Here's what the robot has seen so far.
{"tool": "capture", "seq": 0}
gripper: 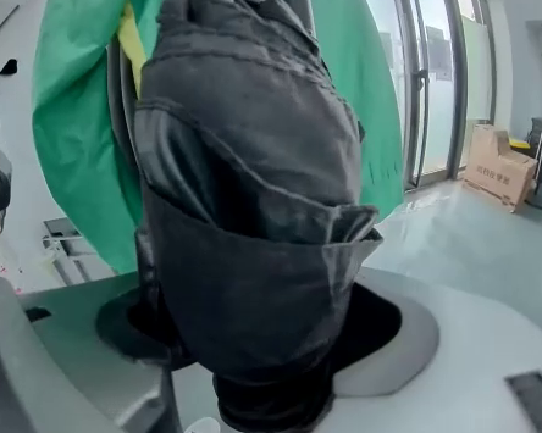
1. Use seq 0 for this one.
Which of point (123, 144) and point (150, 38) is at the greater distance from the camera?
point (123, 144)
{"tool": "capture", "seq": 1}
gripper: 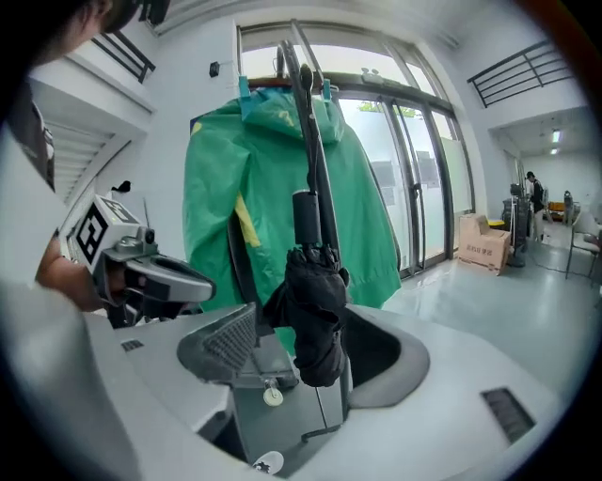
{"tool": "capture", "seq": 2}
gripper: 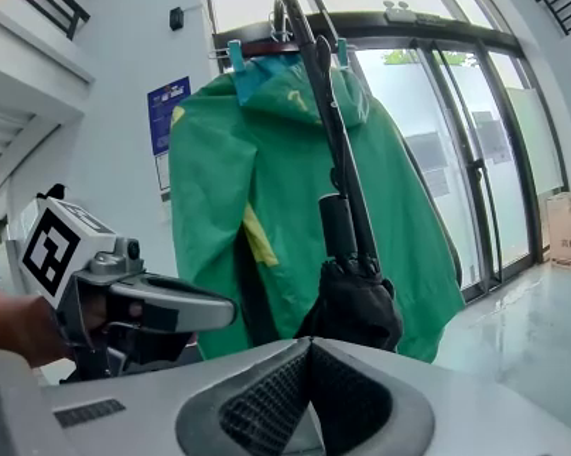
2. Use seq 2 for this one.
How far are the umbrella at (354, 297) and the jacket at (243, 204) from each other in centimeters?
19.6 cm
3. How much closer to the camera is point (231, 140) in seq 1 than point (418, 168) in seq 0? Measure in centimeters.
141.2 cm
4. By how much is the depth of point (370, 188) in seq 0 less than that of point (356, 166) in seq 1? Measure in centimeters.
6.2 cm
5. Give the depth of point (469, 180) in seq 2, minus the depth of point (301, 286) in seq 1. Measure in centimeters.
129.7 cm
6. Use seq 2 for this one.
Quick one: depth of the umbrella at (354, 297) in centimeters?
18.3 cm
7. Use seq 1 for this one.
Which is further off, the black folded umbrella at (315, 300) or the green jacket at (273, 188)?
the green jacket
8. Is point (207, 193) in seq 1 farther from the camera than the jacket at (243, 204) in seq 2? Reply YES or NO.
NO
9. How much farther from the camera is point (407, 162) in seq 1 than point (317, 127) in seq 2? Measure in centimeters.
111.8 cm
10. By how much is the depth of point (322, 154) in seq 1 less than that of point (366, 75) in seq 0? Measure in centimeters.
3.5 cm
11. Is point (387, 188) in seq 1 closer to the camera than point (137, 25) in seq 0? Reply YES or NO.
NO
